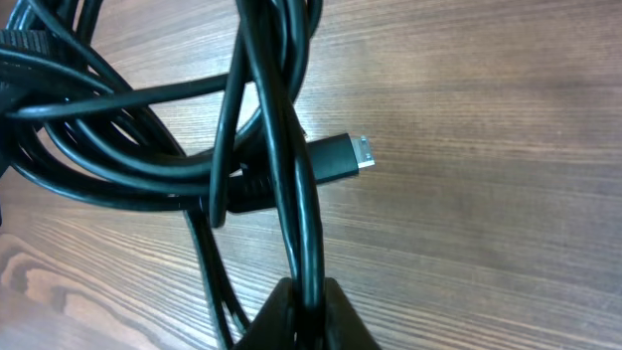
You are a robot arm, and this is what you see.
### Which one is closer to the lens, the spot at (x=260, y=169) or the spot at (x=158, y=262), in this image?
the spot at (x=260, y=169)

### What's the camera's distance to the spot at (x=502, y=124)?
about 23.9 cm

### Can you tell how far the spot at (x=415, y=277) is from the camera?
about 26.6 cm

### What's the z-distance of the spot at (x=593, y=250) from the camera?
about 21.5 cm

### Estimate the camera's range to the spot at (x=398, y=101).
about 27.4 cm

### From the camera, how far is the spot at (x=323, y=107)?
about 30.5 cm

### How far is the spot at (x=593, y=250) to the spot at (x=158, y=262)?
about 43.0 cm

